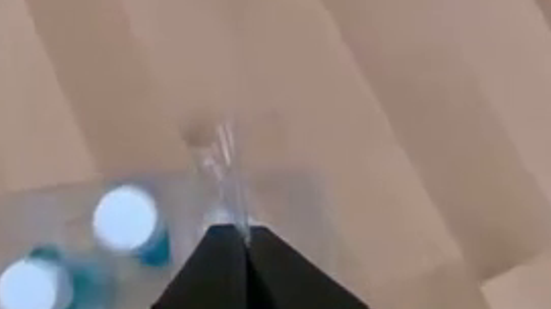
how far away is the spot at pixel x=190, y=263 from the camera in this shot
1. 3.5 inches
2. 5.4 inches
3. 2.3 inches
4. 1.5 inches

1

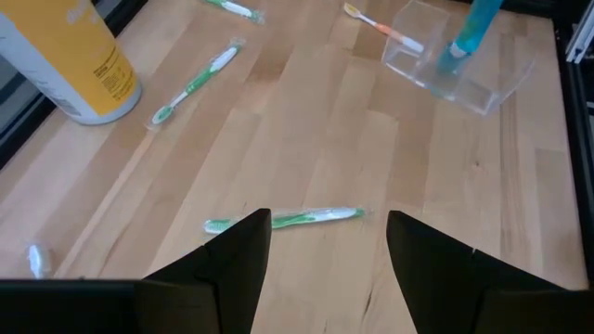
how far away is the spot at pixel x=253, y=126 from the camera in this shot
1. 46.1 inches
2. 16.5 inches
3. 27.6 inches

2

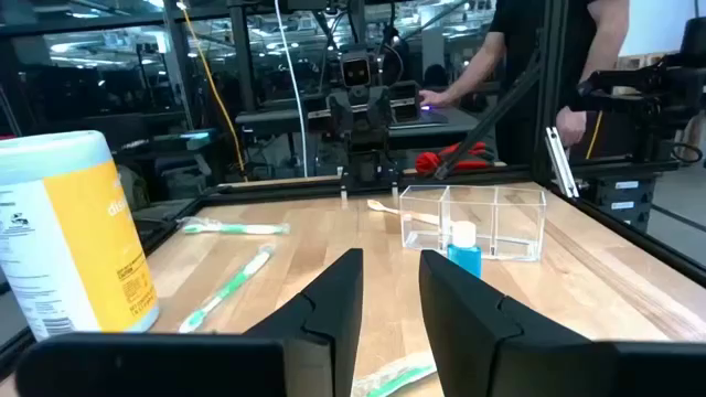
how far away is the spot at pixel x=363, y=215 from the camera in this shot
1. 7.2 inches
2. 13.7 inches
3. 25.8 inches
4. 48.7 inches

3

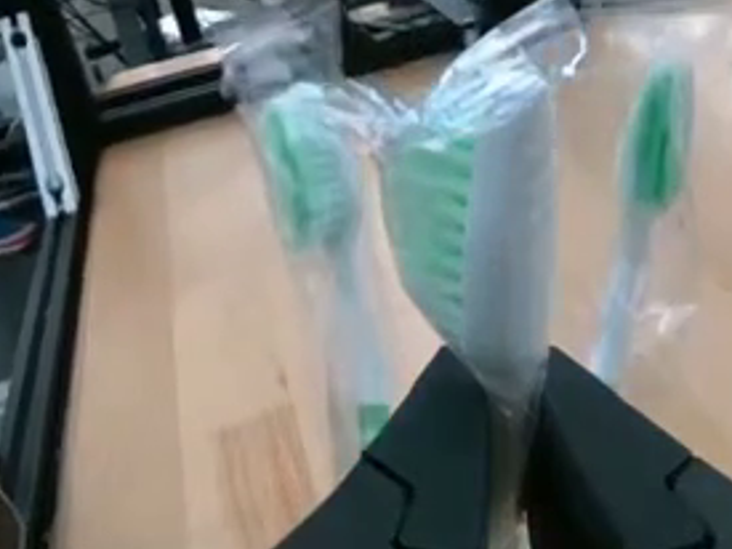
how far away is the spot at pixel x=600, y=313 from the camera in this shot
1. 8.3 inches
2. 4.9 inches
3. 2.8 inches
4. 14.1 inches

4

